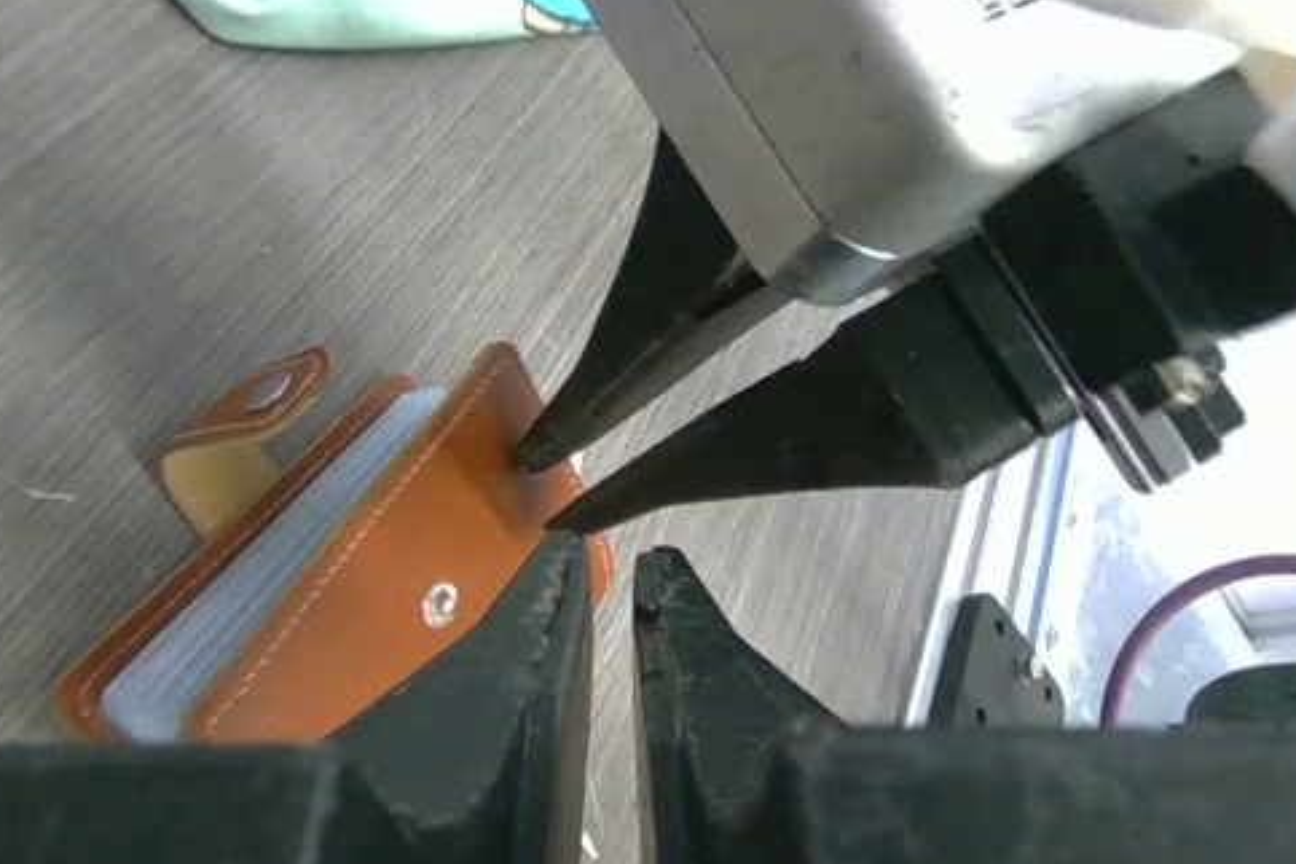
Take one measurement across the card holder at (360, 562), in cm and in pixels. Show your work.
Physical span ≈ 9.2 cm
Opposite edges: (63, 710), (517, 473)
Apparent span = √((517 − 63)² + (710 − 473)²) = 512 px
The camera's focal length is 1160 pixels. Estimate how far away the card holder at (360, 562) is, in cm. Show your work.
Depth = focal length × physical span / apparent span = 1160 × 9.2 / 512 = 20.8 cm
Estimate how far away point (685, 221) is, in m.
0.17
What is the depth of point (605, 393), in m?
0.20
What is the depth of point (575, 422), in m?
0.21
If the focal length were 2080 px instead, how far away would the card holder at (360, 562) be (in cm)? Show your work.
Depth = focal length × physical span / apparent span = 2080 × 9.2 / 512 = 37.4 cm
